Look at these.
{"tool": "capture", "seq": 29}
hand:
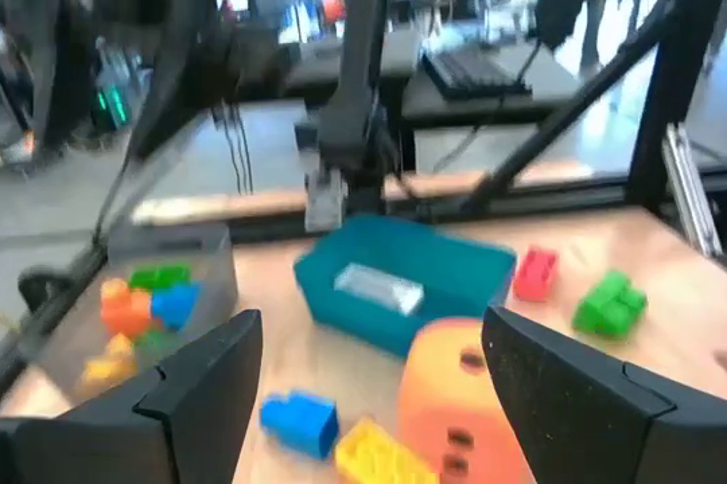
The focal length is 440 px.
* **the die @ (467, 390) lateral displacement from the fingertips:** right 2.8 inches
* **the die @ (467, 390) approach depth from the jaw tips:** 4.6 inches
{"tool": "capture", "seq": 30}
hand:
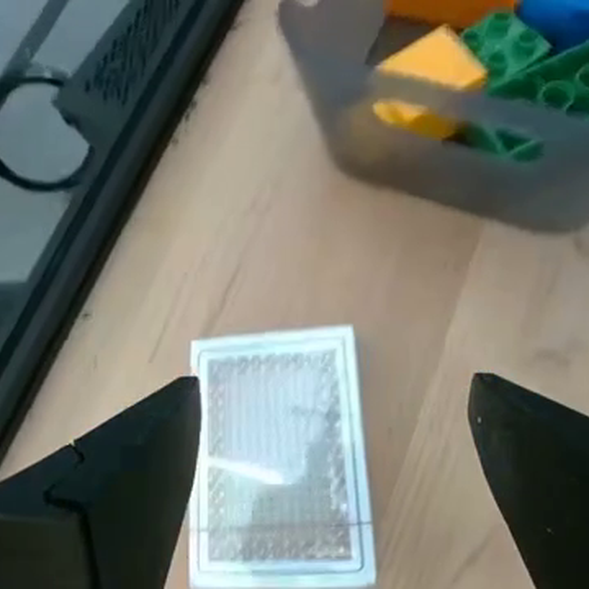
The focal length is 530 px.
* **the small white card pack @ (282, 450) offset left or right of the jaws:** left 0.4 inches
